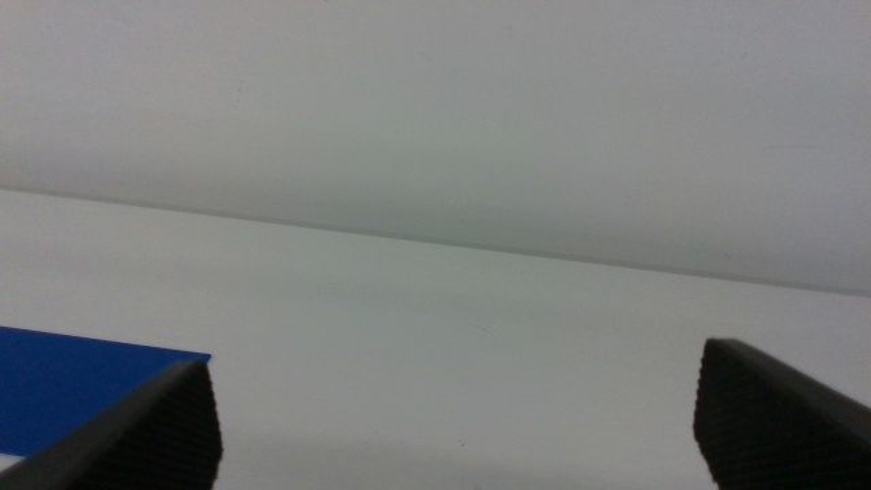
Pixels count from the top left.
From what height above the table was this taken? 280 millimetres.
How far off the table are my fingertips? 199 millimetres.
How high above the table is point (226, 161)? 36 millimetres.
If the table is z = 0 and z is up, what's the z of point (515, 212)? 22 millimetres.
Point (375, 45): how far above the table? 176 millimetres.
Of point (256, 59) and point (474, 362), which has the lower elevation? Point (474, 362).
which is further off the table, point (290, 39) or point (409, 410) Point (290, 39).
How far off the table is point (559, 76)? 172 millimetres.
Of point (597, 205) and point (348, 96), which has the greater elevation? Point (348, 96).
